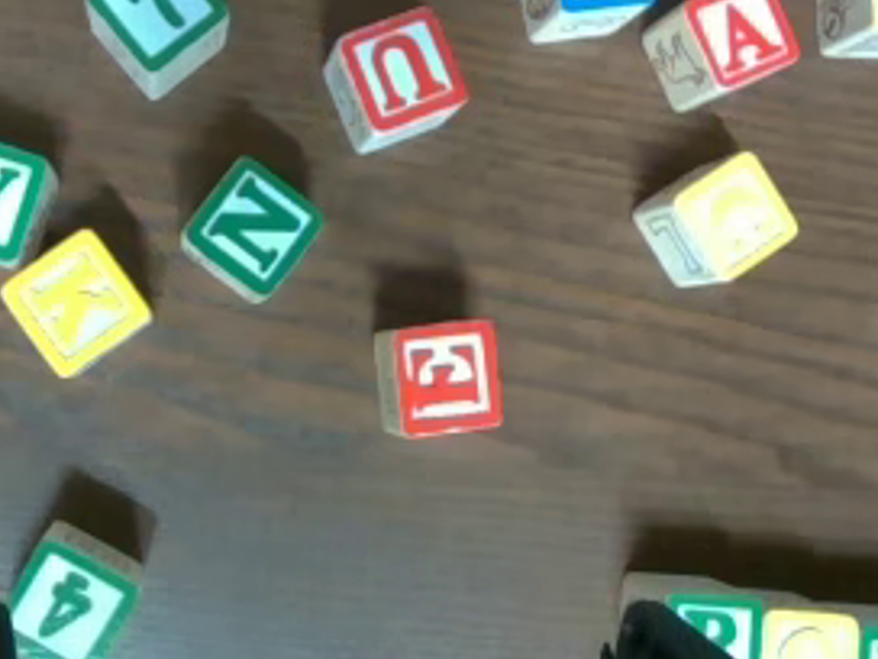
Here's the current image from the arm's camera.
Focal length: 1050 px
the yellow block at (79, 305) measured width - 0.030 meters
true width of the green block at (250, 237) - 0.030 meters
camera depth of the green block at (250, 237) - 0.291 meters
